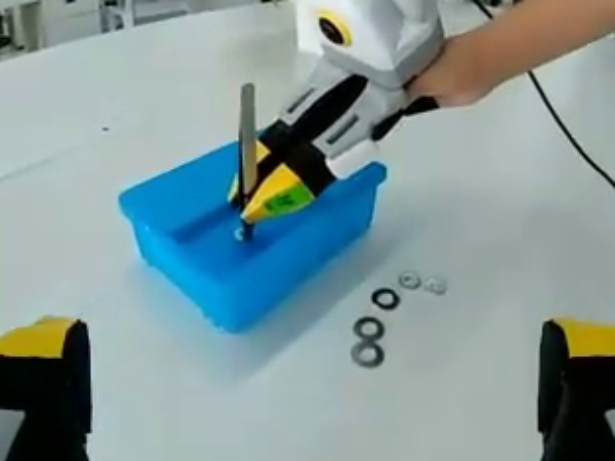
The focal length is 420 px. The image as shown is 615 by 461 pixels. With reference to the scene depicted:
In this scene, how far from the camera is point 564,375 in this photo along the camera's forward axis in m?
0.080

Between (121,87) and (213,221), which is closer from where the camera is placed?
(213,221)

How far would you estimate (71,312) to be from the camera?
0.821ft

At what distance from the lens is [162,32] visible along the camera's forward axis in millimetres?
902

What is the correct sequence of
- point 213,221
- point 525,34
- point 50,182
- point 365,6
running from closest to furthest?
1. point 365,6
2. point 525,34
3. point 213,221
4. point 50,182

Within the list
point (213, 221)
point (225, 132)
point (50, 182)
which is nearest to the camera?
point (213, 221)

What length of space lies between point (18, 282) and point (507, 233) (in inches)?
15.54

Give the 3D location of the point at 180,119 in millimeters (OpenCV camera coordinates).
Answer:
(-160, -135, 491)

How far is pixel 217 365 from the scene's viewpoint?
0.233 meters

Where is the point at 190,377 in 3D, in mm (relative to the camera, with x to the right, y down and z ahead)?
(-66, 88, 225)

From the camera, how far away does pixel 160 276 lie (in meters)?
0.286

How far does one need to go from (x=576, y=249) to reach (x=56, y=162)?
524mm

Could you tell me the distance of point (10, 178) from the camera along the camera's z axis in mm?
367

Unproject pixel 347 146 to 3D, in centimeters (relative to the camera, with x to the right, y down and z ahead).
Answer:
(2.5, -5.1, 25.2)

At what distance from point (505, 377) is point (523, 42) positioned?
22.1cm

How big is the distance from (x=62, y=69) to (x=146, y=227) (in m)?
0.646

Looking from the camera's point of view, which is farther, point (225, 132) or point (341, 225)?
point (225, 132)

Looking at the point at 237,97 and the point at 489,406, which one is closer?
the point at 489,406

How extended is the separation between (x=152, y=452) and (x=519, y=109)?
60.7 cm

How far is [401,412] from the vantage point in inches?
8.29

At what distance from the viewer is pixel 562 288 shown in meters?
0.273

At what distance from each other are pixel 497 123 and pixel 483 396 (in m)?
0.403

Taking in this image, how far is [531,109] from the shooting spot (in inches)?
21.45
